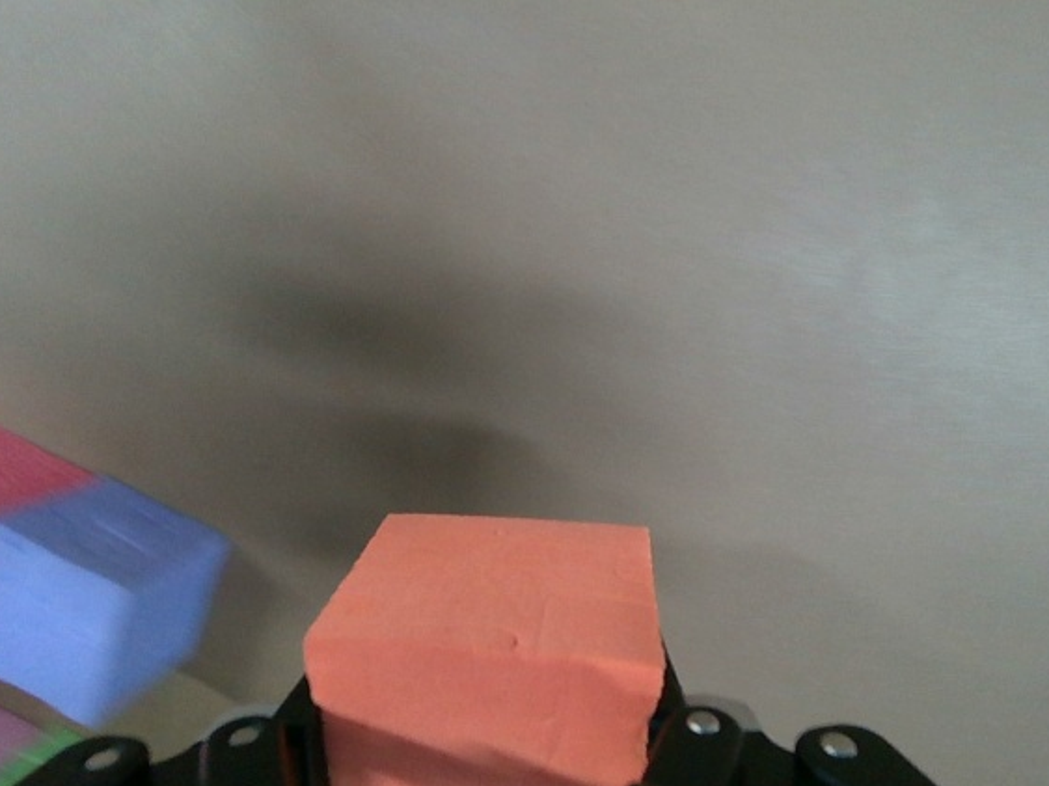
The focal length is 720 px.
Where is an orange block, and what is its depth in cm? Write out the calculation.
Position in the image: (485, 656)
Edges: (308, 674), (662, 674)
Apparent size = 662 − 308 = 354 px
Physical size ≈ 6.1 cm
Depth = focal length × physical size ÷ apparent size = 720 × 6.1 ÷ 354 = 12.4 cm
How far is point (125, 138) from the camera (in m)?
0.291
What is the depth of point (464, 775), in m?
0.128
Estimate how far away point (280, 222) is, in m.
0.283
